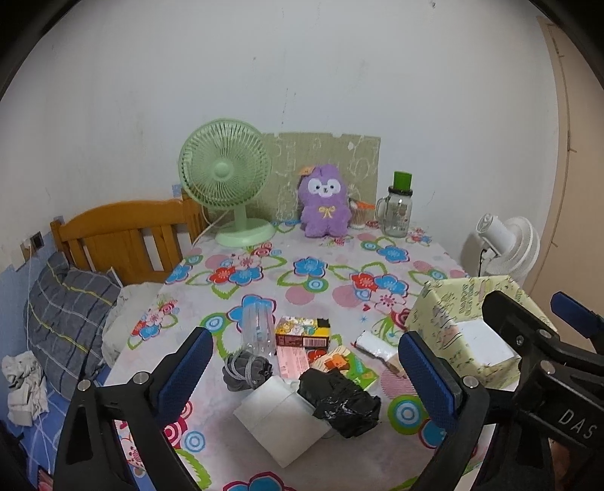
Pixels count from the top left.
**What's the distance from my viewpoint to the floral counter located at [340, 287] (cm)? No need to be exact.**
44 cm

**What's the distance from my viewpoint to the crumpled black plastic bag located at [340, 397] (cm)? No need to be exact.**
20 cm

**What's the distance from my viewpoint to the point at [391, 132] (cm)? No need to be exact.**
62 cm

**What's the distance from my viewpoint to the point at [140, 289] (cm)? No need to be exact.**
56 cm

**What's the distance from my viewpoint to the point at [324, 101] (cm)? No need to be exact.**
57 cm

